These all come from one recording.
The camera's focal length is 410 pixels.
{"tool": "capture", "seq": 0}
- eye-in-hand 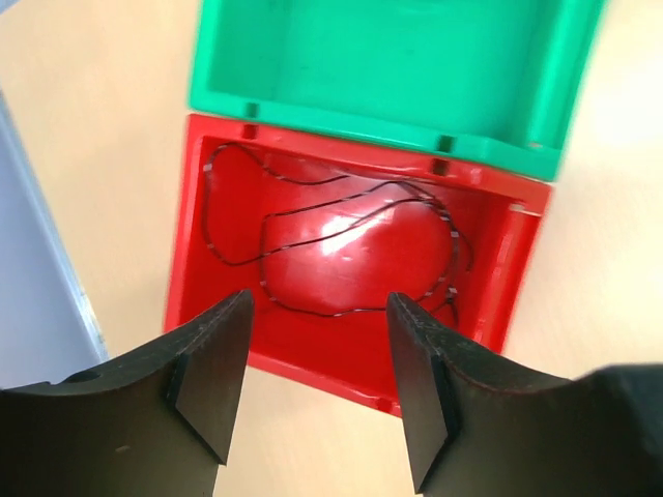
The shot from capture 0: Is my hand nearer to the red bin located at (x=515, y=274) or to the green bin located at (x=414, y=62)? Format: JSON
{"estimate": "red bin"}
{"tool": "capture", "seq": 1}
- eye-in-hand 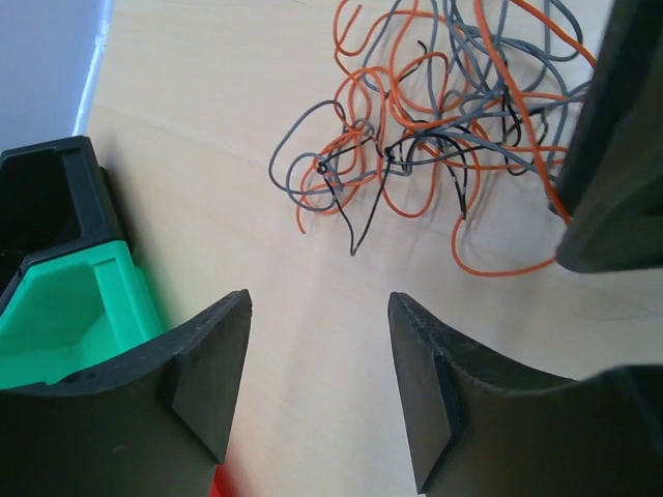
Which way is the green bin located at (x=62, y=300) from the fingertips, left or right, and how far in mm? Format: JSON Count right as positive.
{"right_mm": -227}
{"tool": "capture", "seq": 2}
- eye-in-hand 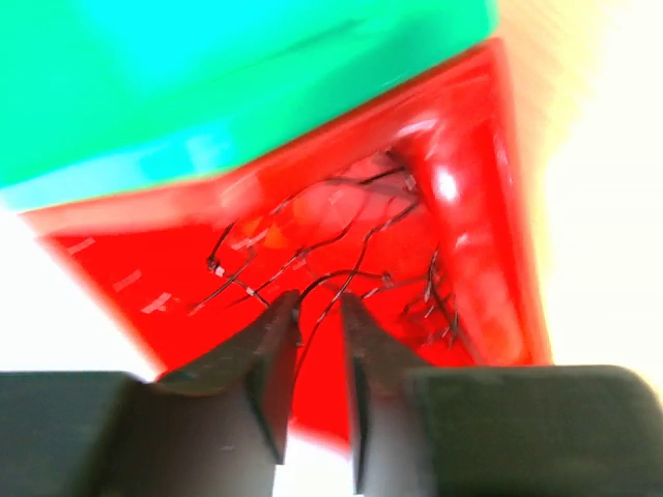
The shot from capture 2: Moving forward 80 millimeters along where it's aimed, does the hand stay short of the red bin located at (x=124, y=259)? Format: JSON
{"estimate": false}
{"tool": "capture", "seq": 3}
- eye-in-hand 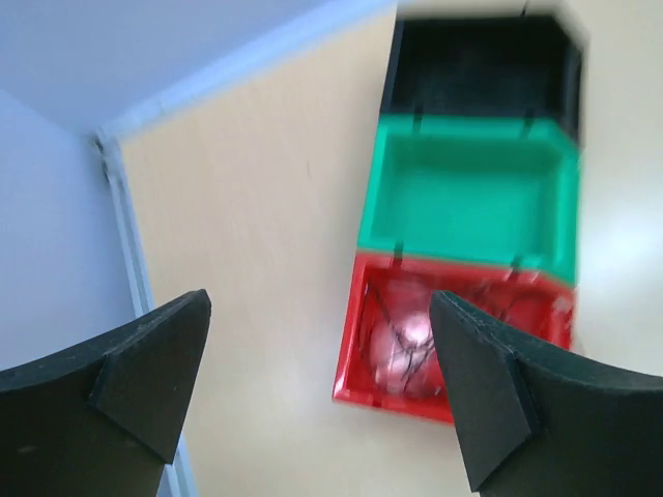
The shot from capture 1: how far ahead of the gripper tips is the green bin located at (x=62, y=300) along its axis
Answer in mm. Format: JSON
{"estimate_mm": 105}
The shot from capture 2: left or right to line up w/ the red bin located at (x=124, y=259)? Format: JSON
{"estimate": "left"}
